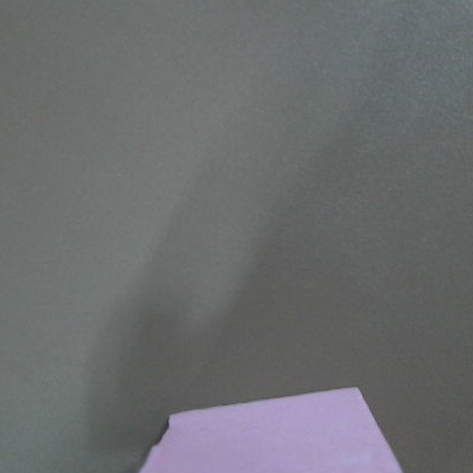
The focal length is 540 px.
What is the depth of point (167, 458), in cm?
13.3
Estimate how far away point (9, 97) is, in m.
0.171
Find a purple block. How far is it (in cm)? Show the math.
Pixel: (310, 454)
Opposite edges: (151, 451), (391, 451)
Size in the image = 391 - 151 = 240 px
Actual size ~ 6.0 cm
Depth = focal length * actual size / size in the image = 540 * 6.0 / 240 = 13.5 cm
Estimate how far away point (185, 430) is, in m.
0.152
